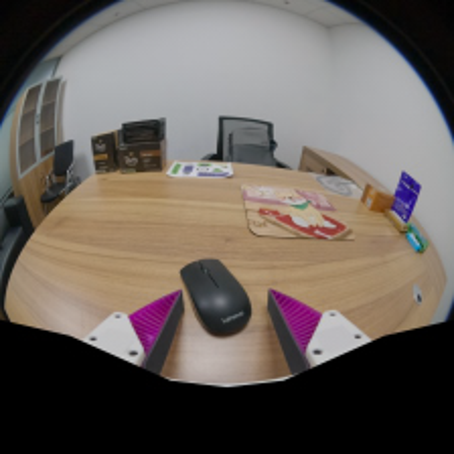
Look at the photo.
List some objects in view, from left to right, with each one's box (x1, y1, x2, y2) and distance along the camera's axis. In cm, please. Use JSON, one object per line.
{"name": "brown cardboard box", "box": [91, 132, 118, 172], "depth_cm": 43.4}
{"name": "brown cardboard box", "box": [118, 140, 166, 172], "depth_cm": 47.2}
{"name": "white printed booklet", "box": [166, 160, 233, 178], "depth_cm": 53.0}
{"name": "black computer mouse", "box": [180, 259, 251, 334], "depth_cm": 16.8}
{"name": "black mesh office chair", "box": [203, 116, 290, 168], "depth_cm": 111.7}
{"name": "low wooden cabinet", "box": [298, 146, 389, 193], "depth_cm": 109.1}

